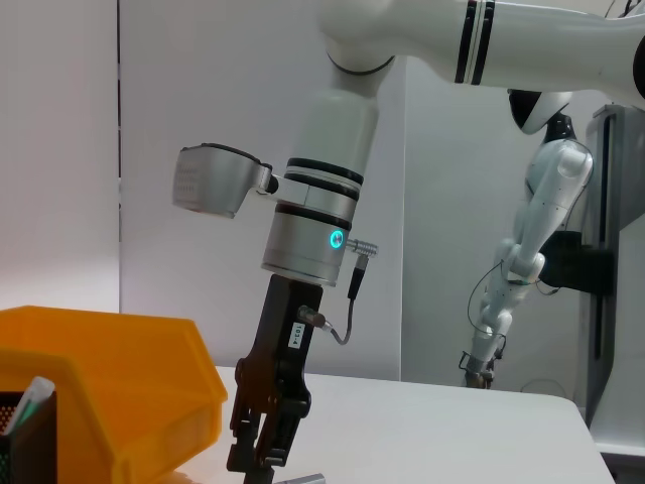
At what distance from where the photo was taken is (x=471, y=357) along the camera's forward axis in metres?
1.877

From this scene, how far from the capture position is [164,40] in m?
0.843

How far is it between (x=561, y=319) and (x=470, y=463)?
6.740 feet

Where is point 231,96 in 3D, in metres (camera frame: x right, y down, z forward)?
(-0.114, -0.200, 0.828)

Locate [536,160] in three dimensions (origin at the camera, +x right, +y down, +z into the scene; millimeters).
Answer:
(654, -248, 1831)

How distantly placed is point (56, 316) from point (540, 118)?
1657mm

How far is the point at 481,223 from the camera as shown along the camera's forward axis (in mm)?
2641

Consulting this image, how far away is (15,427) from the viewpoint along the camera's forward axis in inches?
11.64

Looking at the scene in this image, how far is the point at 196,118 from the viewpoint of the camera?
0.840m

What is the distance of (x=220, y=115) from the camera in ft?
2.732

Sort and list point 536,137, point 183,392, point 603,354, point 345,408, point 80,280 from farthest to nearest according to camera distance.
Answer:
point 536,137 → point 603,354 → point 80,280 → point 345,408 → point 183,392

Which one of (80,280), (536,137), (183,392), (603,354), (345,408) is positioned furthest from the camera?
(536,137)

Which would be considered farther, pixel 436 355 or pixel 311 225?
pixel 436 355

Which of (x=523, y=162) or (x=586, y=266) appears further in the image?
(x=523, y=162)

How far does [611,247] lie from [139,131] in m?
1.471

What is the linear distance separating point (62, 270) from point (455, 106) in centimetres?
218.2

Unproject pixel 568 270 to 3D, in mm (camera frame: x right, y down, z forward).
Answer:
(774, 80, 1894)

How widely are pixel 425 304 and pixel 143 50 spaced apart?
6.697ft

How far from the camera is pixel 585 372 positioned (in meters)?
1.887

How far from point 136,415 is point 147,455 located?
10.5 cm

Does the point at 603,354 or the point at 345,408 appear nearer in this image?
the point at 345,408

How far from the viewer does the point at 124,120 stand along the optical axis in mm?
860

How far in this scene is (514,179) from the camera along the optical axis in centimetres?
261.7
